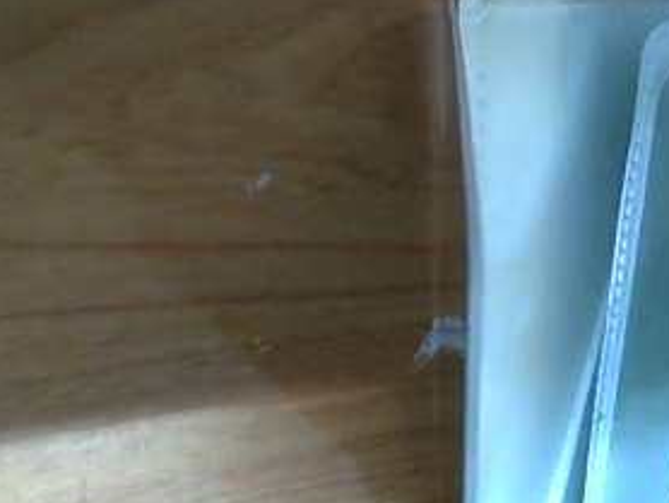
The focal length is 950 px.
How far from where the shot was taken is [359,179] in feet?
0.34

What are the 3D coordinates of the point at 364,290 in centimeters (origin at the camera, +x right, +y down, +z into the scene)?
(0.4, 0.5, 11.1)

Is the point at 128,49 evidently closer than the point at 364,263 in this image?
Yes

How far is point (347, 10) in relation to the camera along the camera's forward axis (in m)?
0.10

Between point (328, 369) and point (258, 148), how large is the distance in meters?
0.03

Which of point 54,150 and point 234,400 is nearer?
point 54,150

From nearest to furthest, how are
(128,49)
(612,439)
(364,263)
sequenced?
1. (128,49)
2. (364,263)
3. (612,439)

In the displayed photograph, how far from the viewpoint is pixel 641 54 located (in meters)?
0.11

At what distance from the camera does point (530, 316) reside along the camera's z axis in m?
0.12

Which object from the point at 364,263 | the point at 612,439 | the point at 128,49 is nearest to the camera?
the point at 128,49

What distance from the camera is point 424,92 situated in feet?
0.34

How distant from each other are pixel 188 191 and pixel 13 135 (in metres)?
0.02

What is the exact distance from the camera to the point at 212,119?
0.312 feet

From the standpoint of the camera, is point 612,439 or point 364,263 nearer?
point 364,263

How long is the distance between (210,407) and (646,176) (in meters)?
0.06

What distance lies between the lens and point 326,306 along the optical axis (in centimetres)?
11.0

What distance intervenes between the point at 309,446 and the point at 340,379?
0.01 metres

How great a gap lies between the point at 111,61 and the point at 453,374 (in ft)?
0.19

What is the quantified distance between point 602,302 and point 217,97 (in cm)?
5.8

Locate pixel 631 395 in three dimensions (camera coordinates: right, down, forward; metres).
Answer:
(0.043, 0.021, 0.131)

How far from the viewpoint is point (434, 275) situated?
114 mm

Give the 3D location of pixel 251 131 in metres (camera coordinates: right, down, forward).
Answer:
(-0.008, -0.012, 0.097)

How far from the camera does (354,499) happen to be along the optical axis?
4.96 inches
